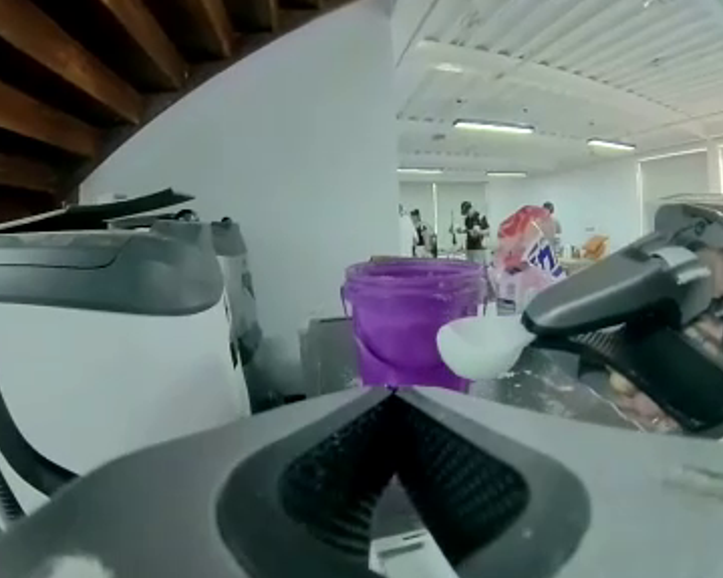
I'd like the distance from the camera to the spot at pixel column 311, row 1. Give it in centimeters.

111

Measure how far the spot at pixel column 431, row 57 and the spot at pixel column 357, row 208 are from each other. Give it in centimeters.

156

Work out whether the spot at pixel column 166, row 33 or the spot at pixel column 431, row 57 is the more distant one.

spot at pixel column 431, row 57

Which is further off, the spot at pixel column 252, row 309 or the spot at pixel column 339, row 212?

spot at pixel column 339, row 212

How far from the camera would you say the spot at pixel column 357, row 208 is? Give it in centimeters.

155

